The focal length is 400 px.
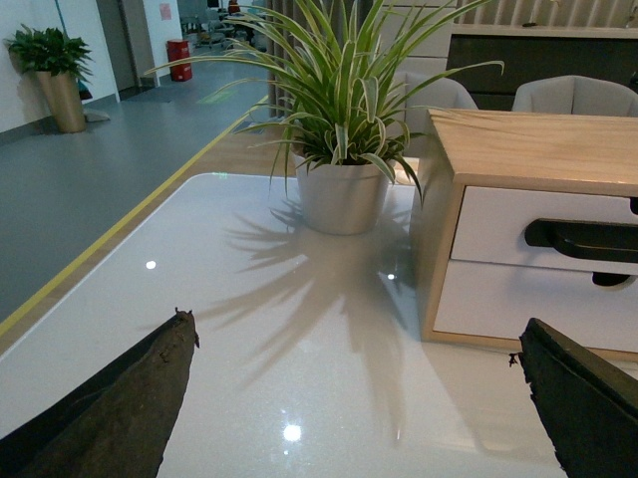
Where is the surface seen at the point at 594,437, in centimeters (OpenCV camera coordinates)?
(5.3, 3.7, 7.6)

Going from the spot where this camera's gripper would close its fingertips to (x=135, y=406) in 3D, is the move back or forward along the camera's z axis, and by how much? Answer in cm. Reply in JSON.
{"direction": "back", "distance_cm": 2.8}

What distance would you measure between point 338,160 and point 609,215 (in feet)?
1.134

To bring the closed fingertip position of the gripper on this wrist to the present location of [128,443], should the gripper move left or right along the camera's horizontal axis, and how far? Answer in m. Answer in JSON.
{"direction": "left", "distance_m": 0.044}

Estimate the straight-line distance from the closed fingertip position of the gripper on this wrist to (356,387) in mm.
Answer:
340

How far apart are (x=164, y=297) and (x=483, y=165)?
42.6cm

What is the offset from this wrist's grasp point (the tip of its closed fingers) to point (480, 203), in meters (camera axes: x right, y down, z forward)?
(0.141, -0.059, 0.264)

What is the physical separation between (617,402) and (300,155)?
1.916 feet

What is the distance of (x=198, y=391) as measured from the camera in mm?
407

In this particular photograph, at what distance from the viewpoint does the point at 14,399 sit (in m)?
0.398

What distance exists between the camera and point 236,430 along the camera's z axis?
0.371 meters

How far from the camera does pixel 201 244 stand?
65.6 cm

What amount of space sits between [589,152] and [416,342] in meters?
0.276

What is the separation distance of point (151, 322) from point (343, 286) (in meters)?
0.257

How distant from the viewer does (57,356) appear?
0.448 metres

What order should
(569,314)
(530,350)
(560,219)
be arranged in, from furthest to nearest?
1. (569,314)
2. (560,219)
3. (530,350)

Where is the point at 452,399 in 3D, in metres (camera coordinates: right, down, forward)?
(0.136, 0.158, 0.402)

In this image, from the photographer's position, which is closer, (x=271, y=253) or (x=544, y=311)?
(x=544, y=311)

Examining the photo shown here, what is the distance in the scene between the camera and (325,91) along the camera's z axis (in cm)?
57.5

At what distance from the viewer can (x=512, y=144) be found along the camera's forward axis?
43.2 cm

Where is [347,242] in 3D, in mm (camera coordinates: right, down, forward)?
(48, -4, 666)

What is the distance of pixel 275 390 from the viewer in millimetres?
410

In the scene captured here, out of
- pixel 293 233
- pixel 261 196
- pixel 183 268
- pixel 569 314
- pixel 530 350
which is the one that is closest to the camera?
pixel 530 350

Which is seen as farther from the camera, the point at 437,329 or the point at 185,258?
the point at 185,258

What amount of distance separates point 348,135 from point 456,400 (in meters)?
0.377

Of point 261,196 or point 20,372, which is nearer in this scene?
point 20,372

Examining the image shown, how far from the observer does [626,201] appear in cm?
34.8
